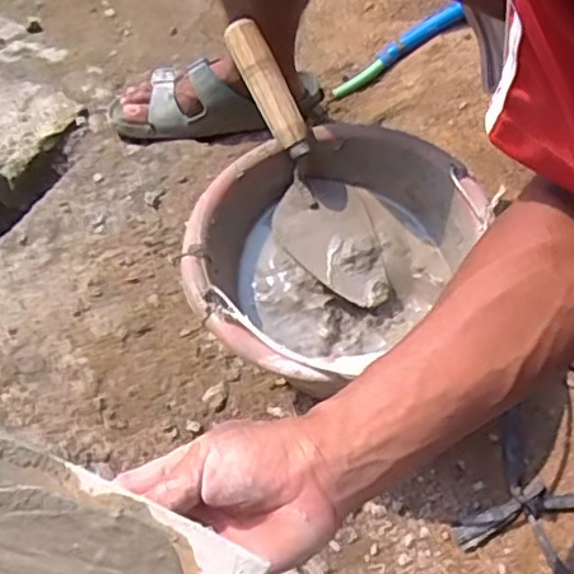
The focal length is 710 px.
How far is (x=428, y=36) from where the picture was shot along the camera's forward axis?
851mm

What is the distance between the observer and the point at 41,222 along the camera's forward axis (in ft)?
2.514

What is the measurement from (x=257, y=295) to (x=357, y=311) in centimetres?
8.8

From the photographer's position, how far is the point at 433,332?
0.389 metres

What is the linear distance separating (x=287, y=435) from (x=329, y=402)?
0.100 ft

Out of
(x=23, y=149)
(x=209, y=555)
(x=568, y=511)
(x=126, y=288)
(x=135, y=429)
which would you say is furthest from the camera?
(x=23, y=149)

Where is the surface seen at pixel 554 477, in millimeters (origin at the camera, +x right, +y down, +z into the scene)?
(223, 159, 594)

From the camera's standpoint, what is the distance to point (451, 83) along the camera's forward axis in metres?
0.810

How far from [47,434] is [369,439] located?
1.244 ft

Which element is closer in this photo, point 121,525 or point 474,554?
point 121,525

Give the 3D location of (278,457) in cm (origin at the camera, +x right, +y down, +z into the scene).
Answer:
(-0.4, 8.5, 36.4)

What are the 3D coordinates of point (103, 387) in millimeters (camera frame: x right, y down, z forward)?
(-169, 92, 674)

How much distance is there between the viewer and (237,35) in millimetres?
593

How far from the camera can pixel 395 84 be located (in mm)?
846

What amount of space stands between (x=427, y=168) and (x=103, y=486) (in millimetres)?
383

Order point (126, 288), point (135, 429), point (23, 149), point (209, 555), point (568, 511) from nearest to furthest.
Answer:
point (209, 555), point (568, 511), point (135, 429), point (126, 288), point (23, 149)

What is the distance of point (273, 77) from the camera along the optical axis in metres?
0.603

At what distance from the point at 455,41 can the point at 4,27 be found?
0.608m

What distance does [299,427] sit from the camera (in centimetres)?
37.6

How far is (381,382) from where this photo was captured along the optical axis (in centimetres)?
38.5

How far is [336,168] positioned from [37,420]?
1.148 ft

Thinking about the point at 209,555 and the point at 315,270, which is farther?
the point at 315,270

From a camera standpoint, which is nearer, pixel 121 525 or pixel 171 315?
pixel 121 525
